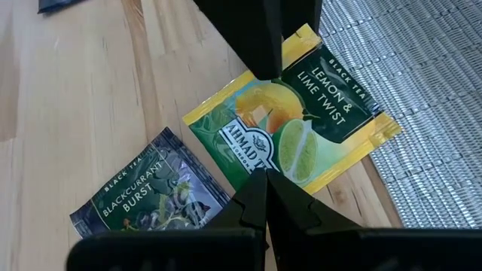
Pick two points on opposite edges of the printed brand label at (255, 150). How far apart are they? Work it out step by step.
True size ≈ 2.6 cm
Edge pixels: (233, 120), (268, 168)
Size in pixels = √((268 − 233)² + (168 − 120)²) = 59 px
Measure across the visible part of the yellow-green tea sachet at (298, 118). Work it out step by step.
True size ≈ 6.9 cm
Edge pixels: (225, 175), (353, 77)
Size in pixels = √((353 − 225)² + (175 − 77)²) = 161 px
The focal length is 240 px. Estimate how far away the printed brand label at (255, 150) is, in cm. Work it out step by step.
Distance = focal length × true size ÷ size in pixels = 240 × 2.6 ÷ 59 = 10.6 cm
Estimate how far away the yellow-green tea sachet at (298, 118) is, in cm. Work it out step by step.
Distance = focal length × true size ÷ size in pixels = 240 × 6.9 ÷ 161 = 10.3 cm
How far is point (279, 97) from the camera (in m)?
0.11
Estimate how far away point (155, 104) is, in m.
0.12
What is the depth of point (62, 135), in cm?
12.5
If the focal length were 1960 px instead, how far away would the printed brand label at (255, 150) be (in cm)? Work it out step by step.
Distance = focal length × true size ÷ size in pixels = 1960 × 2.6 ÷ 59 = 86.4 cm
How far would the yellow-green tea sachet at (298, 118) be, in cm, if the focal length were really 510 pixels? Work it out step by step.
Distance = focal length × true size ÷ size in pixels = 510 × 6.9 ÷ 161 = 21.9 cm
